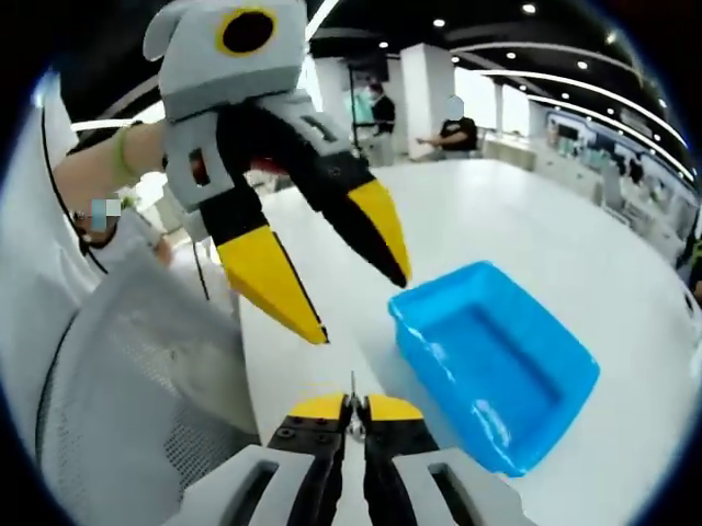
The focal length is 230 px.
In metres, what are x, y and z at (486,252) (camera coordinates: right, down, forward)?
(0.207, -0.045, 0.317)

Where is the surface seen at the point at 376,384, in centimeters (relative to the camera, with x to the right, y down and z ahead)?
(2.0, 8.9, 18.7)

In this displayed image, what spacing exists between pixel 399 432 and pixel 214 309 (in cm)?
24.1

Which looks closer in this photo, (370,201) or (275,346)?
(370,201)

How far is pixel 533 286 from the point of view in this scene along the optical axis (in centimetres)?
24.7

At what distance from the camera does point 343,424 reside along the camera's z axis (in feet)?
0.261

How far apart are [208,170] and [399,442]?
0.124 metres

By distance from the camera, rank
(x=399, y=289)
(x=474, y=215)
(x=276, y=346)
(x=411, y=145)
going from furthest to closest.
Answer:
(x=411, y=145)
(x=474, y=215)
(x=399, y=289)
(x=276, y=346)

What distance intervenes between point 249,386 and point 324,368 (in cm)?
7.7

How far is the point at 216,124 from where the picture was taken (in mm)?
77

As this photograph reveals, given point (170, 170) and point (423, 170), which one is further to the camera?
point (423, 170)

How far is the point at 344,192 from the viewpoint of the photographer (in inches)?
3.67

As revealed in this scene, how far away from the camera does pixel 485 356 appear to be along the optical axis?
185 mm

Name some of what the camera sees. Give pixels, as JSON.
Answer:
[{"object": "tweezers", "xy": [353, 386]}]

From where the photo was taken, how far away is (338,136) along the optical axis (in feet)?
0.329

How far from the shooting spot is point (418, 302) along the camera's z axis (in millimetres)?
200

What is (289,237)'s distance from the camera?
1.378 ft

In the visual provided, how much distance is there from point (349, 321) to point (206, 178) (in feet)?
0.657
